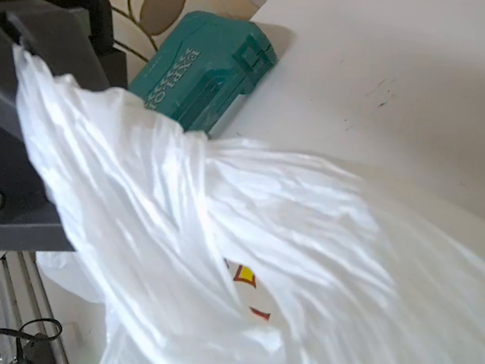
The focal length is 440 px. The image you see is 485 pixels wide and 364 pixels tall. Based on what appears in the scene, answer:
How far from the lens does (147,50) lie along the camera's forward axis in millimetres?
726

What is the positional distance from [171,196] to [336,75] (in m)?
0.456

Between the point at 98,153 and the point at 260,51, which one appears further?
the point at 260,51

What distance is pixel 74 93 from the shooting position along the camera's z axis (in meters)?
0.116

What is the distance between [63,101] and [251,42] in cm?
49.4

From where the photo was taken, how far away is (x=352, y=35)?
0.552 metres

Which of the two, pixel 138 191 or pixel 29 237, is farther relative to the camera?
pixel 29 237

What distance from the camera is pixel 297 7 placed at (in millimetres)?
653

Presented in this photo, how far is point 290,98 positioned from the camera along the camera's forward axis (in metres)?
0.550

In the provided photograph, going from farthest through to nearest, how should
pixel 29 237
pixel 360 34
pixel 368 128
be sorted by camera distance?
pixel 360 34, pixel 368 128, pixel 29 237

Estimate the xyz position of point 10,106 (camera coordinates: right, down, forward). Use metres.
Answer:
(-0.059, -0.018, 0.117)

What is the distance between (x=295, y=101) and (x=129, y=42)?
310 mm

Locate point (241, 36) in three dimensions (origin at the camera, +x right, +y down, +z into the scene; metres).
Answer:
(0.000, -0.175, 0.588)

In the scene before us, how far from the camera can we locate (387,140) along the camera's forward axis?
43.4 centimetres

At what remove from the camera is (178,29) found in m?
0.700

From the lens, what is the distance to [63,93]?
11.6cm

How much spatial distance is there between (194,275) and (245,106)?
0.498 meters
